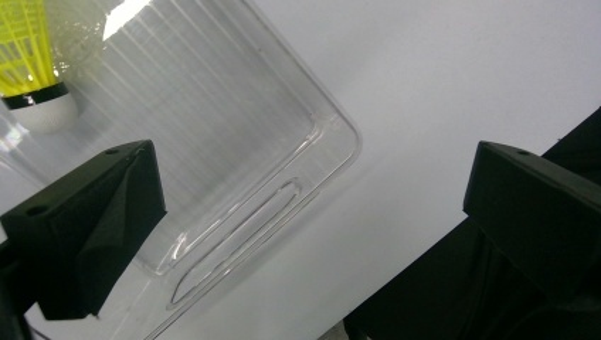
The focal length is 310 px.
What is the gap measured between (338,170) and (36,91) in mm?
168

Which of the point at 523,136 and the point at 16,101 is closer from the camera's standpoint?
the point at 16,101

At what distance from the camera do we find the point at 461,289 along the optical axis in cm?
31.5

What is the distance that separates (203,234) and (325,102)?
117mm

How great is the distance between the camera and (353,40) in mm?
188

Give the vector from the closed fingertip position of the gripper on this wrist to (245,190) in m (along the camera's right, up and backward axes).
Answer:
(-0.040, -0.018, -0.093)

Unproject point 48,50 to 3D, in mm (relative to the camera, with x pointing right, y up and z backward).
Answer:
(-123, 58, -149)

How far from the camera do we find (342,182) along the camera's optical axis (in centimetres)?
20.9

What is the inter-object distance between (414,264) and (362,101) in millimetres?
179

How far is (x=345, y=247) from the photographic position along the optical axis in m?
0.221

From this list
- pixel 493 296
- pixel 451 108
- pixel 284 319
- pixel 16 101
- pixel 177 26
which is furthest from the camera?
pixel 493 296

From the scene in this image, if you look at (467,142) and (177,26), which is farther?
(467,142)

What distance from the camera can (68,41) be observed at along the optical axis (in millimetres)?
167

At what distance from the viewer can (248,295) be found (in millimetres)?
219

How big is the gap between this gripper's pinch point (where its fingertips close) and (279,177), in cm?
9.7

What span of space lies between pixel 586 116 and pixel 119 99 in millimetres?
315

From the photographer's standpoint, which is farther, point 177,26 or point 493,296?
point 493,296

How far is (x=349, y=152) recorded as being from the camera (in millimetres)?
204

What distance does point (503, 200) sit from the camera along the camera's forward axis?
79 mm

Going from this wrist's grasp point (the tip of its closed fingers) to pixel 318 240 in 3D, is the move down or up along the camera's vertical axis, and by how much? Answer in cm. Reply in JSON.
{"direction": "down", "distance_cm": 5.4}

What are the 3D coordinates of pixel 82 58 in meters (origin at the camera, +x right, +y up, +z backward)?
(-0.122, 0.062, -0.170)

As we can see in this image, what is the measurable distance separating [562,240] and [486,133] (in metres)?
0.172

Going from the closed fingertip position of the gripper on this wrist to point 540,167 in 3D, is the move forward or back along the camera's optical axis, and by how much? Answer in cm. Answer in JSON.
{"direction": "back", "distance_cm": 3.5}

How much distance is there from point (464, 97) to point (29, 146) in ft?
0.892

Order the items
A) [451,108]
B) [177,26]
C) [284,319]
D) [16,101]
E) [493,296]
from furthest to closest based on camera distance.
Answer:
1. [493,296]
2. [284,319]
3. [451,108]
4. [177,26]
5. [16,101]

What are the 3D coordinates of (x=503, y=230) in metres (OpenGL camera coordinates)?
(0.053, -0.016, -0.080)

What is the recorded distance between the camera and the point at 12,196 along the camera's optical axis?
0.183m
